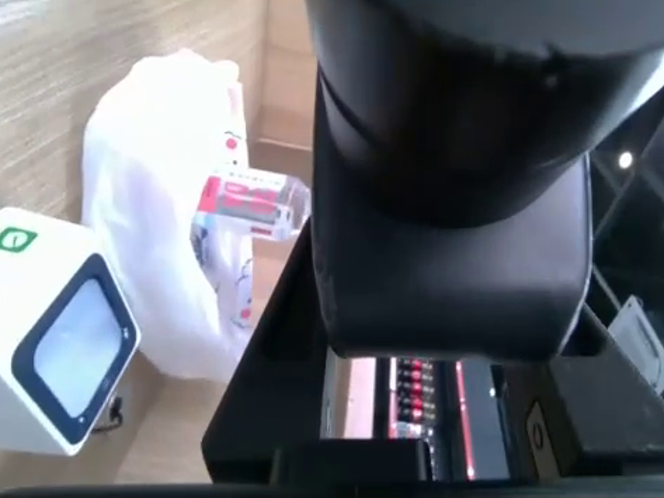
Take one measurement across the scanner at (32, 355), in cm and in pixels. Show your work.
Real size ≈ 13.5 cm
Edges: (32, 212), (32, 452)
Apparent size = 452 - 212 = 240 px
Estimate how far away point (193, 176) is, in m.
0.334
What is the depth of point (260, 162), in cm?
90.1
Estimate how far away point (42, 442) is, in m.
0.251
